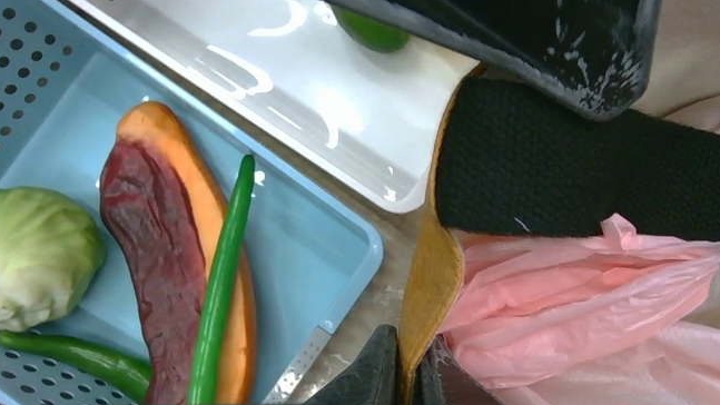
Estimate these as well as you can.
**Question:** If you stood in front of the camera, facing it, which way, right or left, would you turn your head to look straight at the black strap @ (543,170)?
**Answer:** Left.

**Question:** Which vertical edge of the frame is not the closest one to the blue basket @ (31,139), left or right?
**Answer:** Right.

